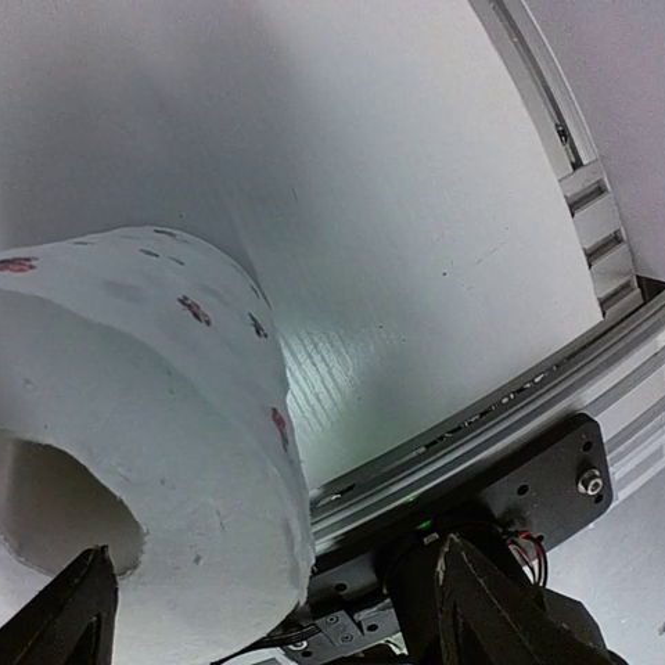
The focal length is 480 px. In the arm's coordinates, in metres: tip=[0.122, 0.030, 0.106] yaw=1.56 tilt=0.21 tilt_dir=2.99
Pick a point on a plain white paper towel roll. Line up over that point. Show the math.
Plain white paper towel roll: at (69, 395)
Going straight down, the gripper lands at: (265, 389)
Offset right in the image ≈ -0.035 m
Offset up in the image ≈ 0.045 m
Image right, in the arm's axes = (cos(yaw), sin(yaw)) = (cos(1.56), sin(1.56)) = (0.011, 1.000)
Image up, in the arm's axes = (-sin(yaw), cos(yaw)) = (-1.000, 0.011)
Move = offset right × image right + offset up × image up = -0.035 × (0.011, 1.000) + 0.045 × (-1.000, 0.011) = (-0.045, -0.035) m
New position = tip + move = (0.122, 0.030) + (-0.045, -0.035) = (0.077, -0.005) m
Length of the move = √((-0.045)² + (-0.035)²) = 0.057 m
Lined up already (within 0.02 m)? 0.057 ≥ 0.02, so no
